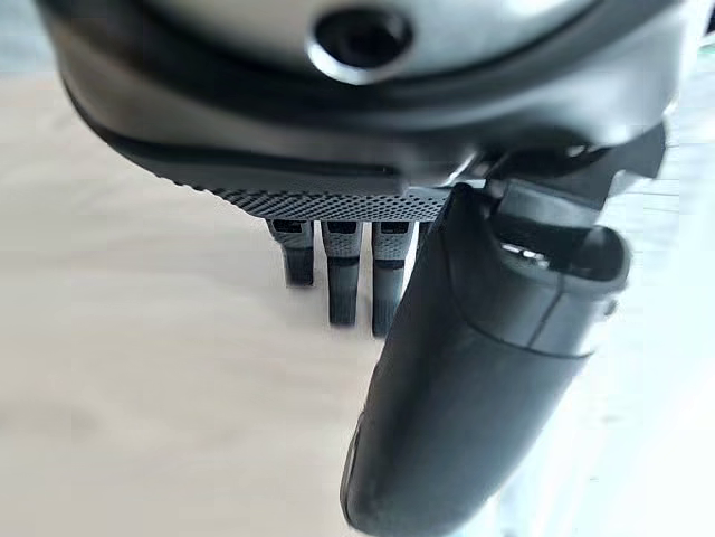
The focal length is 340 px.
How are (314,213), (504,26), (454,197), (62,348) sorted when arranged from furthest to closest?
(62,348) > (314,213) > (454,197) > (504,26)

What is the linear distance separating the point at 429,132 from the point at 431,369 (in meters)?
0.041

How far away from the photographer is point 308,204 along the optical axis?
3.32 inches

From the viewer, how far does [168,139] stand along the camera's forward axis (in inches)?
2.15

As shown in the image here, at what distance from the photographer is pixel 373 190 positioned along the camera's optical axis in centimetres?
7.0

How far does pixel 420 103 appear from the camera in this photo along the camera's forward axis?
0.048 metres

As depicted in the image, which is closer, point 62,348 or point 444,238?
point 444,238

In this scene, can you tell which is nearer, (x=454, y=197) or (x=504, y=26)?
(x=504, y=26)

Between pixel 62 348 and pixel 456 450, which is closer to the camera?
pixel 456 450

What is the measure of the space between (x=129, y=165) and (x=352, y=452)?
18.6cm

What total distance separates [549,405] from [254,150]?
6.8cm

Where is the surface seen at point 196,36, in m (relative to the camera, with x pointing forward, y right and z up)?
(0.041, -0.022, 0.030)

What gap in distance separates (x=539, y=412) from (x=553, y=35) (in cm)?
5.8

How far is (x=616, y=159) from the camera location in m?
0.054

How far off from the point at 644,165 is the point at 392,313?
123mm

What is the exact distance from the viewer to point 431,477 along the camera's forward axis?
0.236 ft

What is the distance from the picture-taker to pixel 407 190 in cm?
7.7

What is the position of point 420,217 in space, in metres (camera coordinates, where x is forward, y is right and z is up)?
(0.094, 0.013, 0.018)

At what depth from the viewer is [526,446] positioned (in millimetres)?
66

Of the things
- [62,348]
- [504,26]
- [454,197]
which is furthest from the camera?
[62,348]

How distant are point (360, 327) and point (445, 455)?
120 millimetres

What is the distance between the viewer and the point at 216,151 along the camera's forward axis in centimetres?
5.6

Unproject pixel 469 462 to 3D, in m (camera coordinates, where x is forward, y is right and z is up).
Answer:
(0.068, 0.019, -0.036)
